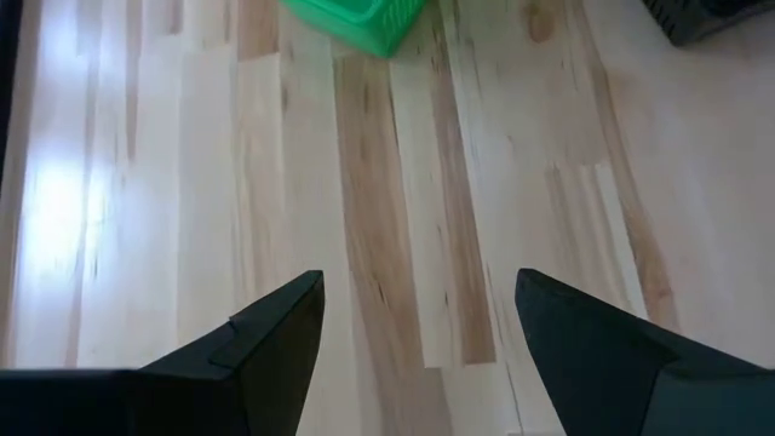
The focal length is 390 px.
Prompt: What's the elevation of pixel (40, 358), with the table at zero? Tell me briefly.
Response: It's 0.0 cm up.

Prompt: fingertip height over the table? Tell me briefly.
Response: I'd estimate 14.6 cm.

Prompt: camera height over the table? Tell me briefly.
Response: The camera is at 25.7 cm.

